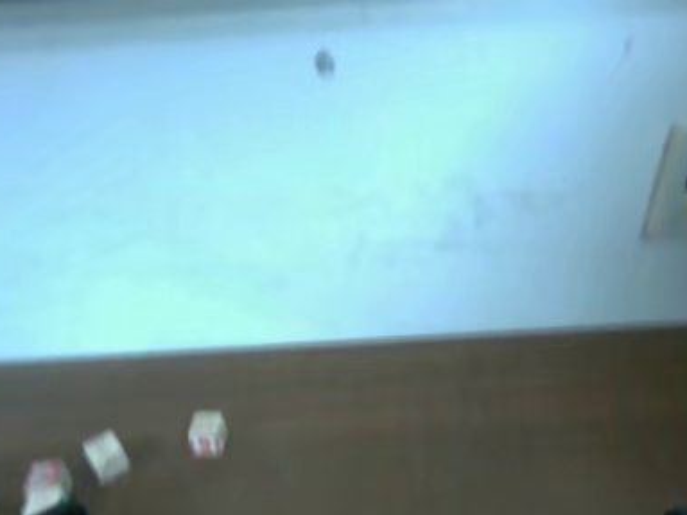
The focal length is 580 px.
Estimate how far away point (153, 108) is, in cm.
54.7
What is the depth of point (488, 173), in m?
0.60
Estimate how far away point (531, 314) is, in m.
0.73
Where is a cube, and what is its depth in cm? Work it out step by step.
Location: (207, 427)
Edge pixels: (208, 411), (208, 458)
Span in the image = 458 - 411 = 47 px
Actual span ≈ 4.8 cm
Distance = focal length · actual span / span in the image = 580 · 4.8 / 47 = 59.2 cm
